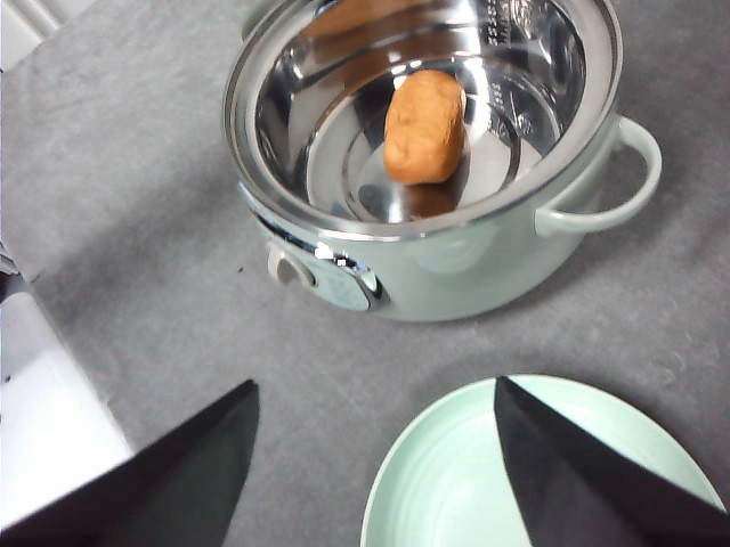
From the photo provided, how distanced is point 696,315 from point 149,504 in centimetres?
36.1

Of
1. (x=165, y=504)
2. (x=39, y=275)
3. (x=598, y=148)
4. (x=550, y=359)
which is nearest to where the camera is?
(x=165, y=504)

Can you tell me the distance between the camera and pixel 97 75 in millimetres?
616

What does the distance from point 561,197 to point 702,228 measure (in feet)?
0.550

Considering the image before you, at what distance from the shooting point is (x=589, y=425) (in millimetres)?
317

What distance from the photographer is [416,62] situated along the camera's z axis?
0.413 metres

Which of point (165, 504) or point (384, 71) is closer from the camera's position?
point (165, 504)

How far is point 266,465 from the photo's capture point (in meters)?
0.366

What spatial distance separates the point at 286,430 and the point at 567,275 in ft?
0.760

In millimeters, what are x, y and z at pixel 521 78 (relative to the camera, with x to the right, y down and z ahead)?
(106, -140, 374)

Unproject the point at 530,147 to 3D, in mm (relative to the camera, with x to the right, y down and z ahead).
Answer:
(113, -90, 375)

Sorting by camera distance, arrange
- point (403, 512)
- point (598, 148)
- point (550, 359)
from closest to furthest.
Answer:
point (598, 148) < point (403, 512) < point (550, 359)

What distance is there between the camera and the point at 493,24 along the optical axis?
37.2 cm

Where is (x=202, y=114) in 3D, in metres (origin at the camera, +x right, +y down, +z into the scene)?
(-0.180, -0.165, 0.542)

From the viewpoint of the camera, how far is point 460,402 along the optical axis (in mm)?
331

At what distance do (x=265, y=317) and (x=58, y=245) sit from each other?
0.246 metres

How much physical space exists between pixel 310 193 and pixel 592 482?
1.131 ft

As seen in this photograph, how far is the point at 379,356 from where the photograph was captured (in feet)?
1.250

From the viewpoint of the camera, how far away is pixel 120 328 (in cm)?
44.7

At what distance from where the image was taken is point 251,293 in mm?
431

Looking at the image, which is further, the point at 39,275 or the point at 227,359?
the point at 39,275

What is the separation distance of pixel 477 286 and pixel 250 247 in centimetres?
22.5

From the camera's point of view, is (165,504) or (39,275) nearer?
(165,504)
